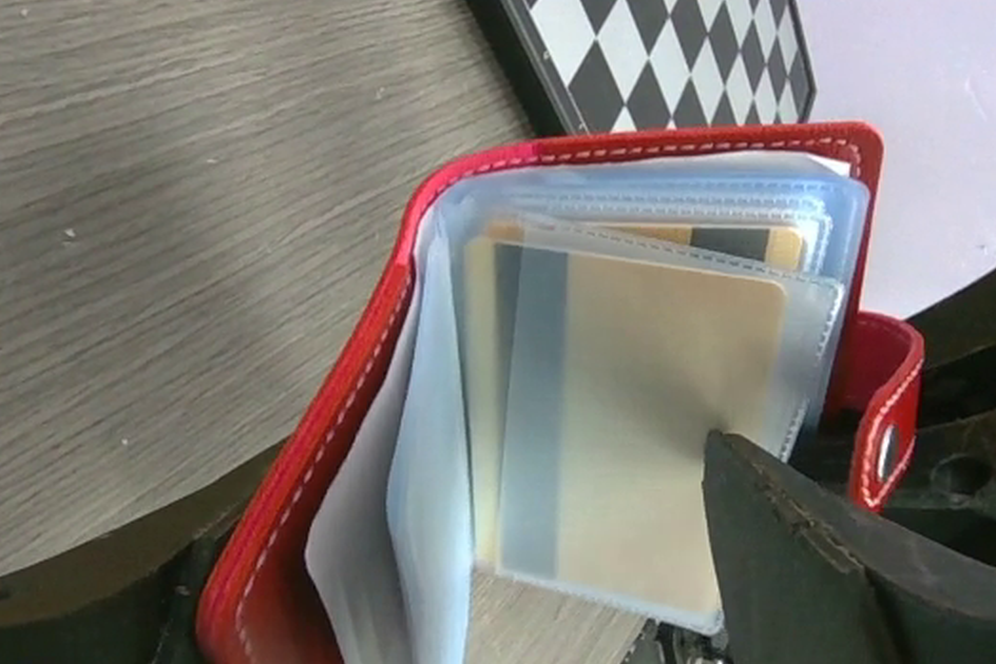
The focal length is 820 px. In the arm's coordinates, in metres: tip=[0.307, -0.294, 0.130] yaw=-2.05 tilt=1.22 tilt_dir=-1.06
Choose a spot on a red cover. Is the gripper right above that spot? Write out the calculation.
Red cover: at (268, 642)
Going straight down, the gripper lands at: (478, 437)
Offset right in the picture ≈ -0.063 m
Offset up in the picture ≈ -0.017 m
Picture right, in the arm's axes = (cos(yaw), sin(yaw)) = (cos(-2.05), sin(-2.05)) = (-0.461, -0.887)
Picture up, in the arm's axes = (-sin(yaw), cos(yaw)) = (0.887, -0.461)
Move = offset right × picture right + offset up × picture up = -0.063 × (-0.461, -0.887) + (-0.017) × (0.887, -0.461) = (0.014, 0.064) m
Target = tip + move = (0.307, -0.294) + (0.014, 0.064) = (0.321, -0.230) m
Length of the move = √(0.014² + 0.064²) = 0.066 m
Lined up (within 0.02 m)? 0.066 ≥ 0.02, so no
